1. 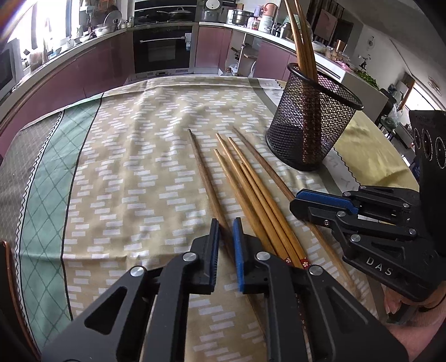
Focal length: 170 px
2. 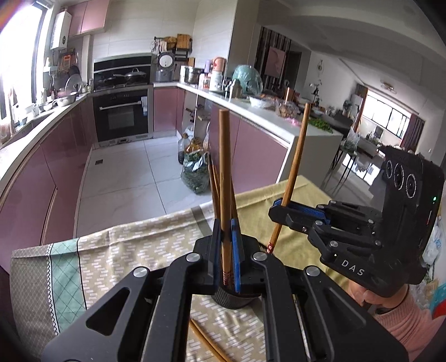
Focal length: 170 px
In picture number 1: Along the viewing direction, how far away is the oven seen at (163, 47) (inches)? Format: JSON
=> {"value_in": 62.8}
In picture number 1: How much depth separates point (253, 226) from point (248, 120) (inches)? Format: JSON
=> {"value_in": 3.5}
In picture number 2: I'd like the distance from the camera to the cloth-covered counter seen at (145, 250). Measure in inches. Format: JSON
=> {"value_in": 11.1}
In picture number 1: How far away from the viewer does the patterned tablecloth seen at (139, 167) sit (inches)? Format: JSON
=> {"value_in": 5.9}
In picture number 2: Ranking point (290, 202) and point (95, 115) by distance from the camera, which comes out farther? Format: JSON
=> {"value": "point (95, 115)"}
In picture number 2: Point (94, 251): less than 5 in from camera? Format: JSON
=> {"value": false}
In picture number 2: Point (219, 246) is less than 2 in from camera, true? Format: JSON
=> {"value": false}
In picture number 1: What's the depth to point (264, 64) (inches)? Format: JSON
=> {"value_in": 42.8}
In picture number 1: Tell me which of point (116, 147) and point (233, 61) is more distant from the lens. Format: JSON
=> {"value": "point (233, 61)"}
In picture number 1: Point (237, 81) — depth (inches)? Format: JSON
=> {"value_in": 11.2}
